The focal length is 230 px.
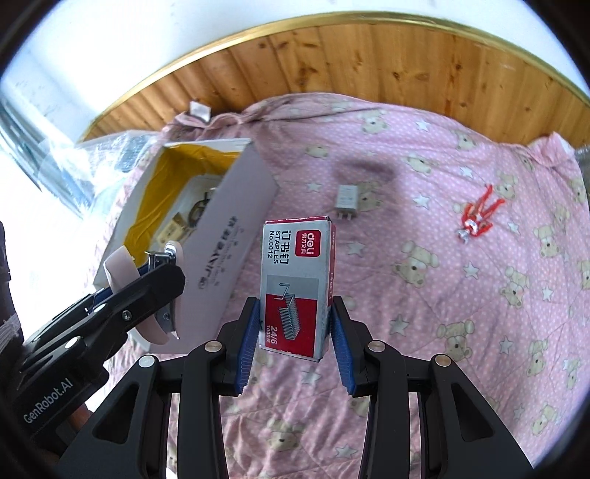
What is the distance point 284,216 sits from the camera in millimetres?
366

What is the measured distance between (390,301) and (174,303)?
0.249m

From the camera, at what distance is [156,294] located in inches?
3.90

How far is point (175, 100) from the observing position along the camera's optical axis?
0.479 metres

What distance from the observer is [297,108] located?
406mm

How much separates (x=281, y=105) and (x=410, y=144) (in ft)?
0.906

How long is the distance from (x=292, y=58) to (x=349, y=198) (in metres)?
0.291

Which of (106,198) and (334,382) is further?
(106,198)

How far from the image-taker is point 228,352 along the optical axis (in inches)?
3.02

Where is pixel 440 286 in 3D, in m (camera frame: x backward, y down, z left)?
(-0.251, 0.056, -0.197)

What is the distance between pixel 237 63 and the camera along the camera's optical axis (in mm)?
351

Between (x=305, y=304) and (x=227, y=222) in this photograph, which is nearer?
(x=305, y=304)

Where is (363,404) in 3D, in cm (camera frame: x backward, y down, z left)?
(-22.3, 20.3, -9.0)

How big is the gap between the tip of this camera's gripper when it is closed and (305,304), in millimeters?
25

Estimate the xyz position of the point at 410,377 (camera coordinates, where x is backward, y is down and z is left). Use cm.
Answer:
(-6.3, 4.8, -4.2)

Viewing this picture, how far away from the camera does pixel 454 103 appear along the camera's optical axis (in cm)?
27.8

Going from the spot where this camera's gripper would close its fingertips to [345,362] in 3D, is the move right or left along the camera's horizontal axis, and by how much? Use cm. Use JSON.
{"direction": "right", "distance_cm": 2.0}

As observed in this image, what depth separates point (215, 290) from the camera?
0.301 meters

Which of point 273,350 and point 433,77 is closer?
point 273,350

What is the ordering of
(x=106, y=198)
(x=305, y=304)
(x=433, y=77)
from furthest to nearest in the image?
(x=106, y=198), (x=433, y=77), (x=305, y=304)

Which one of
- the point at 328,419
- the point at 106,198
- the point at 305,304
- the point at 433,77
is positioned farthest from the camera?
the point at 106,198

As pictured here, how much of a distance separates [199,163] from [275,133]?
0.167 m

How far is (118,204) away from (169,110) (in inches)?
12.49

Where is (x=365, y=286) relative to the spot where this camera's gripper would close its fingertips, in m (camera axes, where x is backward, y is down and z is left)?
(-0.156, 0.019, -0.096)

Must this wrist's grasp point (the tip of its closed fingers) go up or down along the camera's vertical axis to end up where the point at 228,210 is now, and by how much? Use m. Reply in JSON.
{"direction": "up", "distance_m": 0.080}

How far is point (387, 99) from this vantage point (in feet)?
1.120

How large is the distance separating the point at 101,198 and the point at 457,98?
1191 millimetres
